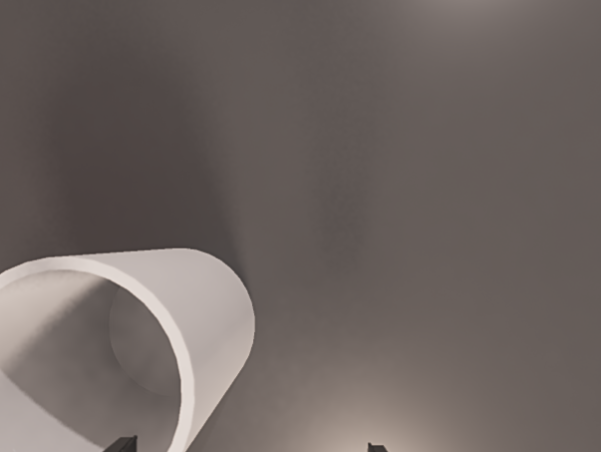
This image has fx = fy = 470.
Tell me the distance from the viewpoint to the mug @ <107, 354>. (Unit: centimetres)
Approximately 19.2 centimetres.

For this image, is the spot at pixel <9, 63> less than 29 centimetres away from the camera? Return a boolean.
True

The mug @ <107, 354> and the spot at pixel <9, 63>: distance? (Unit: centimetres)
roughly 13.7 centimetres

